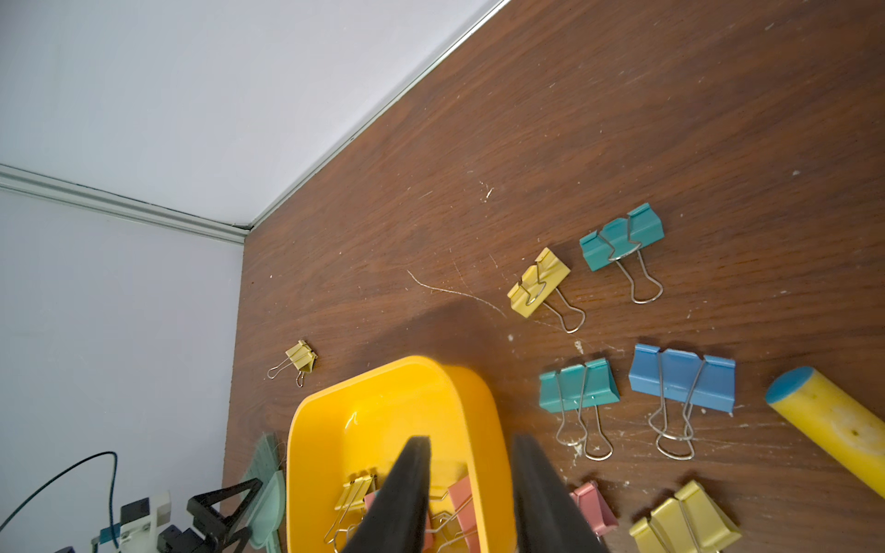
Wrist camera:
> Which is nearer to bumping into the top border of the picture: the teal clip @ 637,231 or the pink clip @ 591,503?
the teal clip
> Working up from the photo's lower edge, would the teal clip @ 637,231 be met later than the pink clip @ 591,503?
yes
